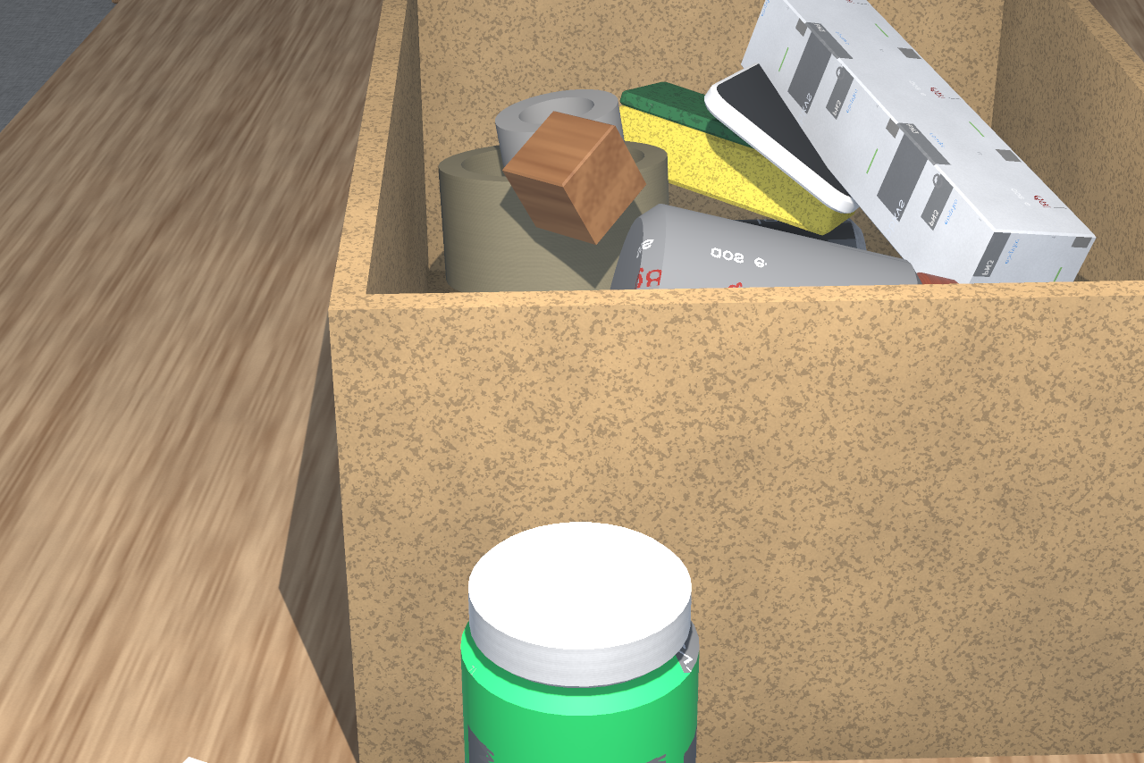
### Distance of pixel (682, 265) from camera < 100 centimeters?
yep

### how far away is the jar at (580, 650) from the camera in this shot
(Unit: centimeters) Number only.
47.3

### How far are the block at (575, 177) and the box at (913, 148) from each other (centimeters)? Number only.
13.0

